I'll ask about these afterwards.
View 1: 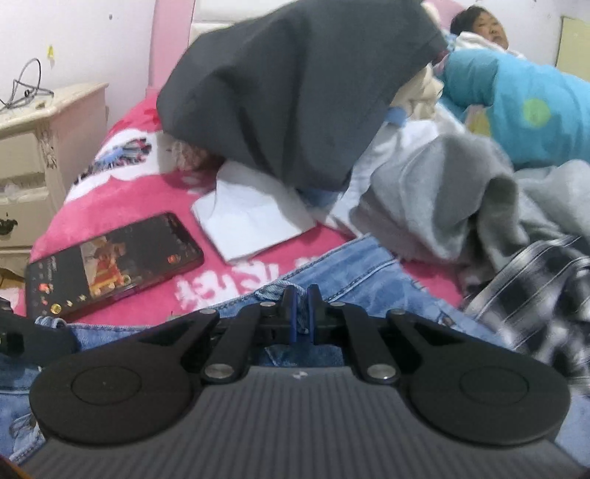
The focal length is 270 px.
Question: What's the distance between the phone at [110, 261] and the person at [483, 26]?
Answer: approx 1.244 meters

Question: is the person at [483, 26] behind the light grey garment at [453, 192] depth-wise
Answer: Yep.

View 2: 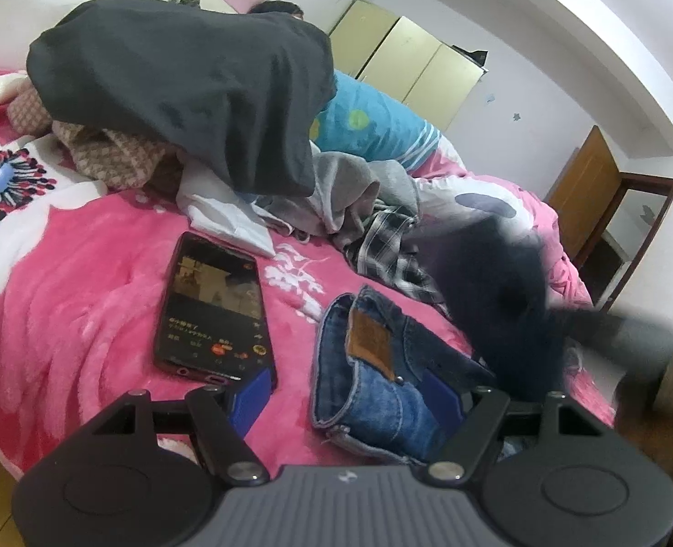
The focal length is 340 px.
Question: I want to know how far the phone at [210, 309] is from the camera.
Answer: I'd say 0.214 meters.

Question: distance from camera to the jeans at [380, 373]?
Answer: It's 0.202 meters away.

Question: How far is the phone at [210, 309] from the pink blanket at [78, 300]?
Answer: About 0.089 meters.

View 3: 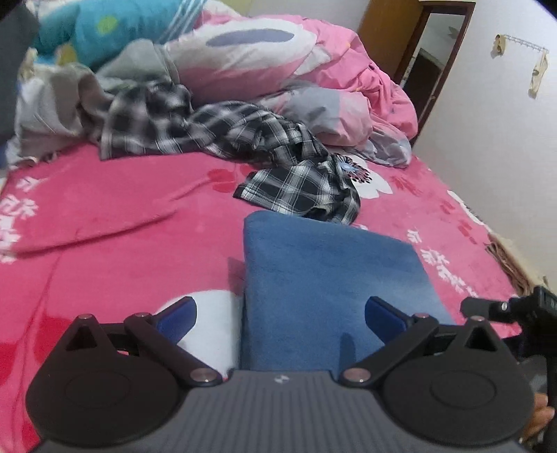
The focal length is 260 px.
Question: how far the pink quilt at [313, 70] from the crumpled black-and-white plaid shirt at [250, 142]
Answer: They're about 0.351 meters apart.

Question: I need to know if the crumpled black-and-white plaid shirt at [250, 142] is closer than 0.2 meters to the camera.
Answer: Nope.

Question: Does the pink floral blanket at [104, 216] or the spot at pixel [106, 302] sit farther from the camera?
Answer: The more distant is the pink floral blanket at [104, 216].

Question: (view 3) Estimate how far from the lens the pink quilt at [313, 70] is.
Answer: It's about 0.578 meters away.

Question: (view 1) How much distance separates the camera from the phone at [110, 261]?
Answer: Maybe 0.182 meters.

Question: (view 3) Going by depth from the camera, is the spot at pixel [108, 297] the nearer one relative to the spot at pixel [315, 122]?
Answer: Yep.

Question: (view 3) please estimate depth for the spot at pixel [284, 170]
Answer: 0.419 meters from the camera.

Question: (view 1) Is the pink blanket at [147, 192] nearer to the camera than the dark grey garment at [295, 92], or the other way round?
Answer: The dark grey garment sits closer.

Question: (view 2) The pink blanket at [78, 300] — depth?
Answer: Around 0.155 meters.

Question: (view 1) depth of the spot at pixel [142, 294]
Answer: That's 0.175 meters.

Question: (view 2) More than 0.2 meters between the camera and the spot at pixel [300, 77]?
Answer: Yep.

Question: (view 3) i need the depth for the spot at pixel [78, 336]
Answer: Looks like 0.069 meters.

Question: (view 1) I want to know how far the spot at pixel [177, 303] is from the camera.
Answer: The spot at pixel [177, 303] sits about 0.175 meters away.

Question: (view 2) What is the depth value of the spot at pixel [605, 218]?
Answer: Roughly 2.396 meters from the viewpoint.

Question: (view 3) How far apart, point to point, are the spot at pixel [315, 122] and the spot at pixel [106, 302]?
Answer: It comes to 0.544 meters.

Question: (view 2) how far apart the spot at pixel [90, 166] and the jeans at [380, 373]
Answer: Looks like 0.330 meters.

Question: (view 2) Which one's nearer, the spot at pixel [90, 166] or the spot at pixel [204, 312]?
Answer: The spot at pixel [204, 312] is in front.

